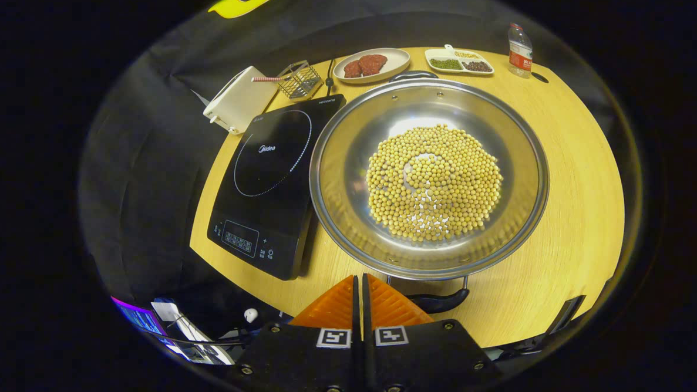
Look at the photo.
measured depth of the spot at pixel (421,123) - 22.8 centimetres
the spot at pixel (370,173) depth from viewpoint - 24.2 centimetres
nearer to lens (the spot at pixel (435,243) / the spot at pixel (278,122)) - The spot at pixel (435,243)
the spot at pixel (258,205) depth - 27.5 centimetres
depth at the spot at pixel (327,145) - 22.5 centimetres
the spot at pixel (435,243) to the spot at pixel (421,123) dist - 17.8 centimetres
the spot at pixel (480,156) depth value - 18.6 centimetres
